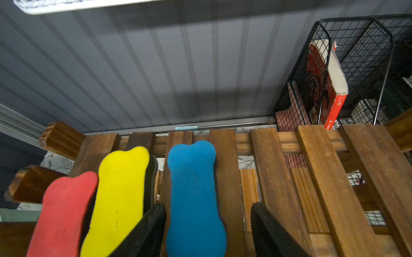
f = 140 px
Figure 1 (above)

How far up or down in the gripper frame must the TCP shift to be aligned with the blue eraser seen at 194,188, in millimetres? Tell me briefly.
Offset is 12 millimeters up.
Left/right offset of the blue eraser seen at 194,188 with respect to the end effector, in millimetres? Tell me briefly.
From here, 8 millimeters left.
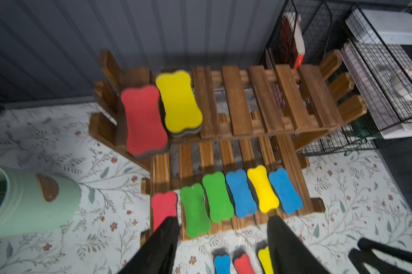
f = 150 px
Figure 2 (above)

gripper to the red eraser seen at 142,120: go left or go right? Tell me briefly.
For the red eraser seen at 142,120, it's left.
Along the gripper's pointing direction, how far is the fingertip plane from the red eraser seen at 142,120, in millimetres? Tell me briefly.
Estimated 79 millimeters.
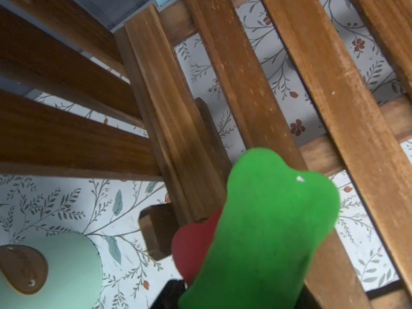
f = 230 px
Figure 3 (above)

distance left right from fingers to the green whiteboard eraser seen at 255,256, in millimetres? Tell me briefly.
Close to 7 millimeters right.
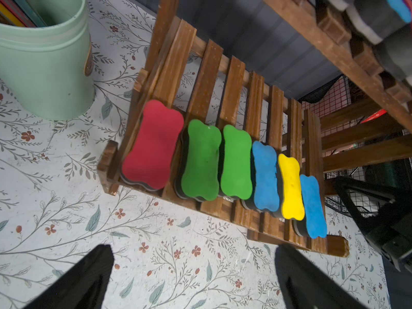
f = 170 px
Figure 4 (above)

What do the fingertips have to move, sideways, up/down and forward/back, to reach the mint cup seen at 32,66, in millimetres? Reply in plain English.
158 millimeters left, 83 millimeters up and 128 millimeters forward in the hand's frame.
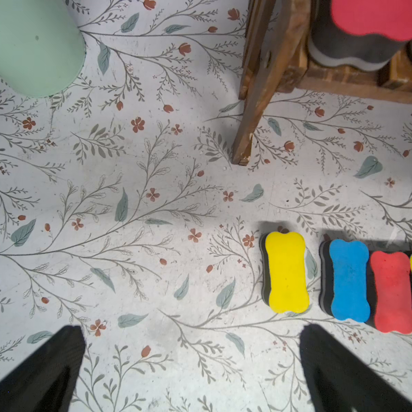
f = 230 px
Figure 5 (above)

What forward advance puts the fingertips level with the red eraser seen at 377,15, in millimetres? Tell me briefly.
Still 52 millimeters.
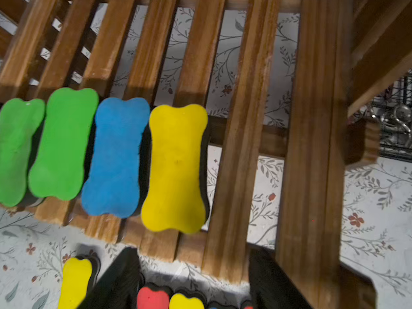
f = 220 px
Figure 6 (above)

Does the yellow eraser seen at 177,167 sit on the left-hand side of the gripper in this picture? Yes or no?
yes
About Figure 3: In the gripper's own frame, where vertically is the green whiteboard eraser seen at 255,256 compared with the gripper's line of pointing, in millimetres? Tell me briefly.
You need 28 millimeters up.
